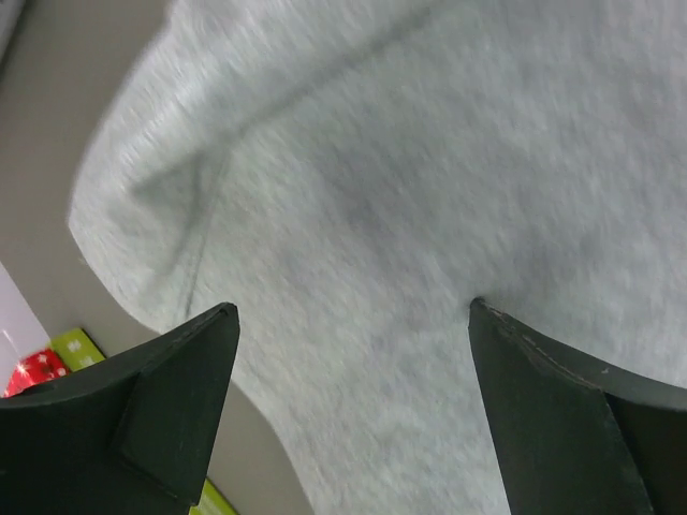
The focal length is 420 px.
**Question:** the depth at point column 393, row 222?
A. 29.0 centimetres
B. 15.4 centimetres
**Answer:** B

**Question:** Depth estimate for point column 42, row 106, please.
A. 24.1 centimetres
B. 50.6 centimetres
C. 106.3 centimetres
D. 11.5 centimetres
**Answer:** A

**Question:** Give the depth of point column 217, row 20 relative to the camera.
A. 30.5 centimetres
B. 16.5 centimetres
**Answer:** B

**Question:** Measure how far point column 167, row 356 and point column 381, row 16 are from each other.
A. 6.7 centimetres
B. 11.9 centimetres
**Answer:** B

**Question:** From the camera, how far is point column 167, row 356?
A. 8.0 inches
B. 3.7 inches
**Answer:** B

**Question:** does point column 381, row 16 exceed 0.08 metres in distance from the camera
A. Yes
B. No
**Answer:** A

